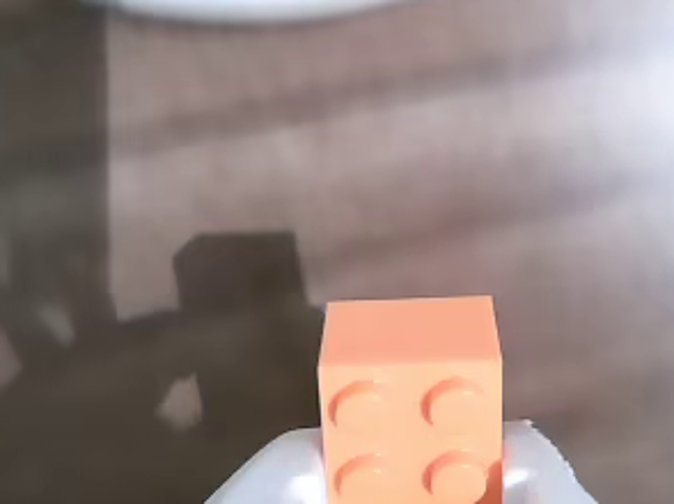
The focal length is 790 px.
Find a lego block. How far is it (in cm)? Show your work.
Position in the image: (409, 367)
Edges: (325, 471), (499, 463)
Apparent size = sqrt((499 - 325)^2 + (471 - 463)^2) = 174 px
Physical size ≈ 2.1 cm
Distance from the camera = focal length * physical size / apparent size = 790 * 2.1 / 174 = 9.5 cm
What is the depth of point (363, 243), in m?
0.15
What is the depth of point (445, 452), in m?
0.09
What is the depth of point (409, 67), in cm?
15.2
